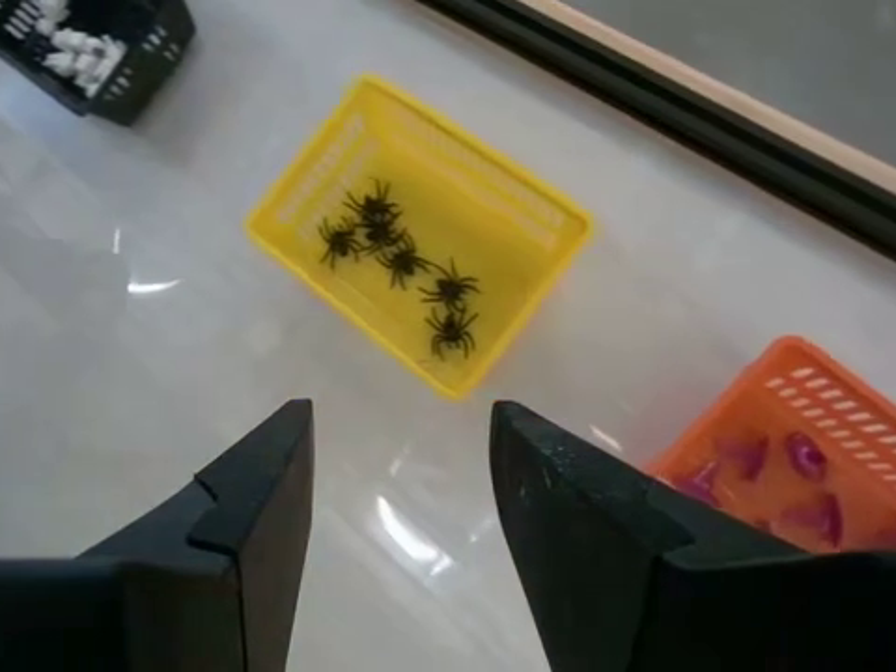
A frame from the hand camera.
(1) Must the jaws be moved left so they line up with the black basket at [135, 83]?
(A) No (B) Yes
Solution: B
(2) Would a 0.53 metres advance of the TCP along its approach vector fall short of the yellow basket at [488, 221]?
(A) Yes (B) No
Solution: B
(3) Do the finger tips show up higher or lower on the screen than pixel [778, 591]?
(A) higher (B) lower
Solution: A
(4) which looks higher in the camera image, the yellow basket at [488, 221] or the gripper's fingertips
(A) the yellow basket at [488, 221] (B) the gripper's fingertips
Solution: A
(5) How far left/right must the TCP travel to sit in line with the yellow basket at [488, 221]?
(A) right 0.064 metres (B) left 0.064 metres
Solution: A
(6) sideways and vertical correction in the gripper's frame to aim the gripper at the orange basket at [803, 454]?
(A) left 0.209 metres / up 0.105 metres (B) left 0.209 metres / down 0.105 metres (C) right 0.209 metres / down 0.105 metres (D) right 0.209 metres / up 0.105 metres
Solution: C
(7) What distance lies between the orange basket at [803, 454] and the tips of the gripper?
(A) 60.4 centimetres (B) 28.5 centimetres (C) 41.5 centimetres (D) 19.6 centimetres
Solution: B
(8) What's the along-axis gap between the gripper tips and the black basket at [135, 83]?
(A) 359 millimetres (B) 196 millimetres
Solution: A
